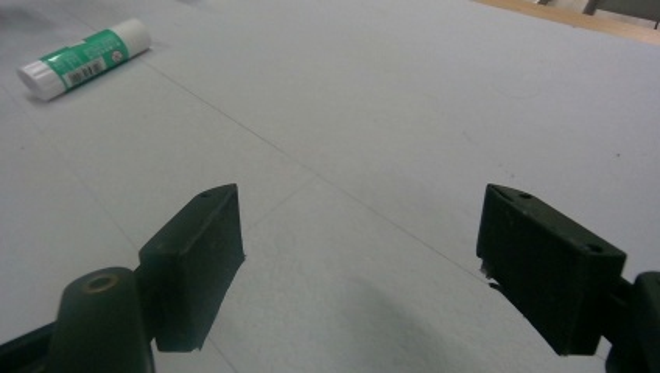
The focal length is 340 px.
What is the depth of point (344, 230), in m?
0.166
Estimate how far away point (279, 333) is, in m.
0.133
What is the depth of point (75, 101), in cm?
24.2
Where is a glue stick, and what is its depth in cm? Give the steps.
Position in the image: (83, 59)
Edges: (27, 87), (147, 31)
Size in the image = √((147 - 27)² + (87 - 31)²) = 132 px
Actual size ≈ 9.8 cm
Depth = focal length × actual size / size in the image = 340 × 9.8 / 132 = 25.2 cm
